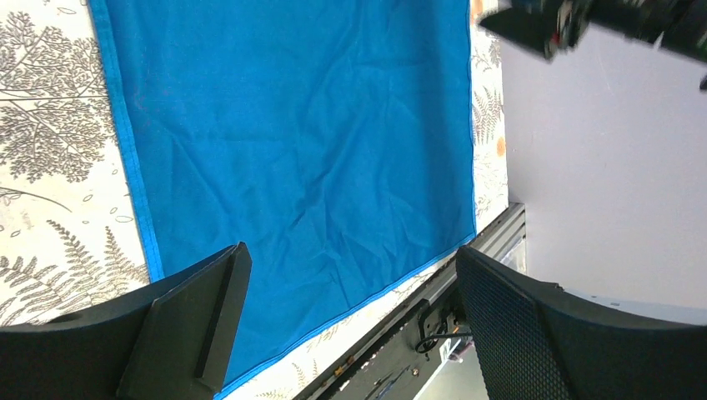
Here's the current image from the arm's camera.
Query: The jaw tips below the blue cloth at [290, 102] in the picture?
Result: yes
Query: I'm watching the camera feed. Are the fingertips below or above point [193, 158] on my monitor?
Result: below
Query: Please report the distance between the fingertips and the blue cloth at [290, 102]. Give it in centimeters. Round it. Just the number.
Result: 20
